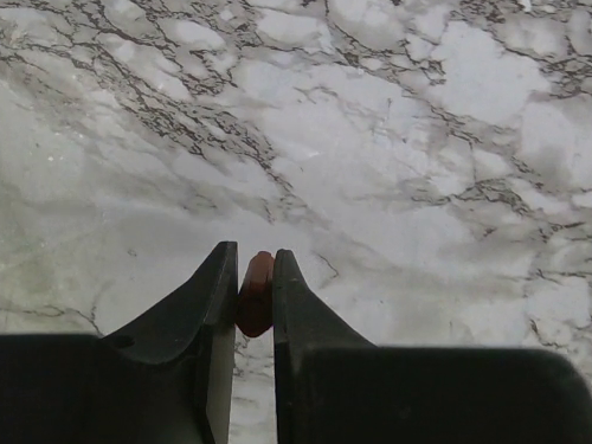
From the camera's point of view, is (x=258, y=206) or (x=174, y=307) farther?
(x=258, y=206)

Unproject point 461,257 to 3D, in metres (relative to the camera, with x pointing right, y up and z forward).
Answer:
(0.083, -0.018, 0.239)

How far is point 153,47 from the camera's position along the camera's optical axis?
0.181m

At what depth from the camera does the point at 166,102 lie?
0.187 m

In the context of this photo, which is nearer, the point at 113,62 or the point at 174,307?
the point at 174,307

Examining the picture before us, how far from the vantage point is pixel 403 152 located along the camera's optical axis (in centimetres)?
22.0

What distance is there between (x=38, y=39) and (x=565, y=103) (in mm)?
247

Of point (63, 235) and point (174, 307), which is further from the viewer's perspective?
point (63, 235)

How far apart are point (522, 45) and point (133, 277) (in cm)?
21.4

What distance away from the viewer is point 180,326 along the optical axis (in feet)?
0.271

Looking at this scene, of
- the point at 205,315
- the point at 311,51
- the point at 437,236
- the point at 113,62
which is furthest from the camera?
the point at 437,236

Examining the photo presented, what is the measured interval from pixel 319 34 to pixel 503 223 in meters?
0.134

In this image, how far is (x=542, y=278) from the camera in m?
0.256

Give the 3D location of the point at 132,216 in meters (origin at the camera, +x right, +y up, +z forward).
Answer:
(-0.069, 0.003, 0.191)

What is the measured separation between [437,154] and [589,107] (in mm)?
91

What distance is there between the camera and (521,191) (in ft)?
0.795

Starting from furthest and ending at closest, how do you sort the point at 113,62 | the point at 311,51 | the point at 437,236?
1. the point at 437,236
2. the point at 311,51
3. the point at 113,62

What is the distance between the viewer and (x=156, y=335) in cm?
7.7

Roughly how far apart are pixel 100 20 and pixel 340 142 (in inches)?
4.41

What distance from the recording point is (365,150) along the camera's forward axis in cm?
21.5

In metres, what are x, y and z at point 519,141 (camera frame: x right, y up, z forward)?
(0.112, 0.041, 0.236)

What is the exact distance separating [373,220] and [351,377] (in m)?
0.192

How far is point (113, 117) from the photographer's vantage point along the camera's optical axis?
182 millimetres
